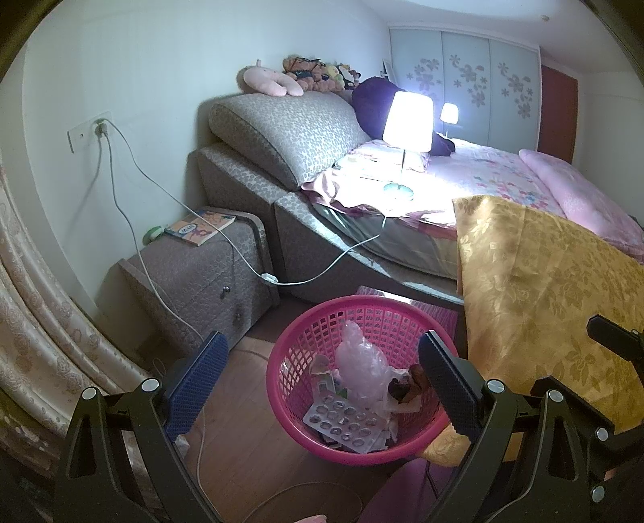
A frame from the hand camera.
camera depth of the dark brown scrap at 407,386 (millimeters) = 250
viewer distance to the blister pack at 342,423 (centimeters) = 26.9
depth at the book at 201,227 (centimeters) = 81.4
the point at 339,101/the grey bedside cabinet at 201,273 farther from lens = point at 339,101
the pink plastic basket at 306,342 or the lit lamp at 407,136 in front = pink plastic basket
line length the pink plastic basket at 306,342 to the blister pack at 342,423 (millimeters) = 117
